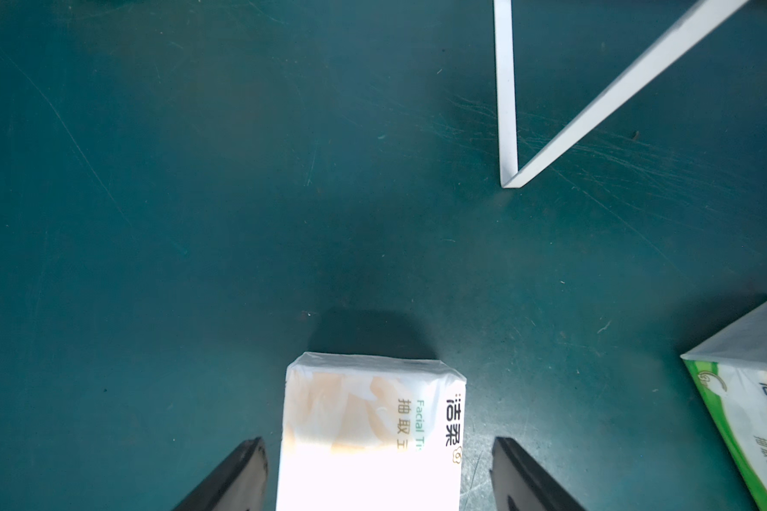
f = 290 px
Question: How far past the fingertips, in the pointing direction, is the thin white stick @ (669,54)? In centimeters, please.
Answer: 4.0 cm.

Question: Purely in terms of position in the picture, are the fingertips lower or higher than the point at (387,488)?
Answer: Higher.

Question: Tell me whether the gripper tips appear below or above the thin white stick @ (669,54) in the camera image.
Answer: Below.

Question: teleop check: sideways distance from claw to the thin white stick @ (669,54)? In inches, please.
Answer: Right 3.3 in.

